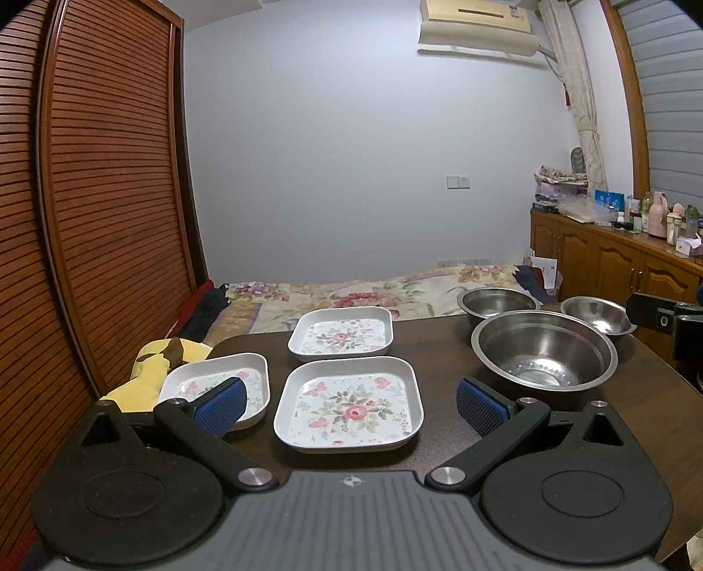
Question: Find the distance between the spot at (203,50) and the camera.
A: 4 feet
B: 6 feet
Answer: B

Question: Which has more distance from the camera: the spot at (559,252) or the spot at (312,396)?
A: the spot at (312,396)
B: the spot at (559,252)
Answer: B

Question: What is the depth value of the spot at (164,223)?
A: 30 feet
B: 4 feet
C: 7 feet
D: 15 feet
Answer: B

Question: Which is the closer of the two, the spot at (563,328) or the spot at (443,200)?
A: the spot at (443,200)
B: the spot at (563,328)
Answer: B

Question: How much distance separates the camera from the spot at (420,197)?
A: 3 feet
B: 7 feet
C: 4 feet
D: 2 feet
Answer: B

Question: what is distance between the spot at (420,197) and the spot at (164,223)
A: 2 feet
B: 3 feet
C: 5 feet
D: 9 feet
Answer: C

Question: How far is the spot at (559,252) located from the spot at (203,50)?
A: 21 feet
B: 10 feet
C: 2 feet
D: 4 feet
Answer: B

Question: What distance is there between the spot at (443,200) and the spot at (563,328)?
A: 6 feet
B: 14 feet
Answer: A

